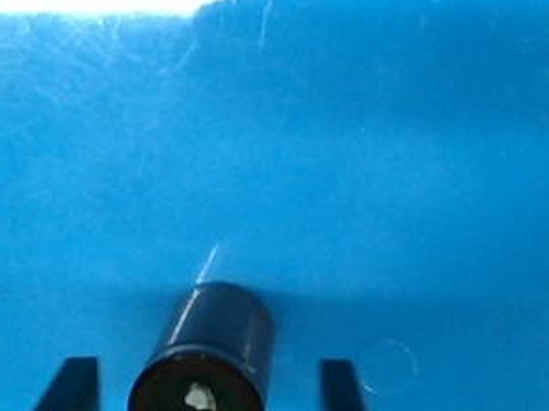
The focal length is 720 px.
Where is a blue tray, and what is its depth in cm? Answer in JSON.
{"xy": [4, 77], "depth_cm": 19.4}
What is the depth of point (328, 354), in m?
0.200
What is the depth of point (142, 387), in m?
0.158
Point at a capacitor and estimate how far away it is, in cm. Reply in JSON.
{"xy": [198, 395], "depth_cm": 15.5}
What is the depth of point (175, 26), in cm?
18.7
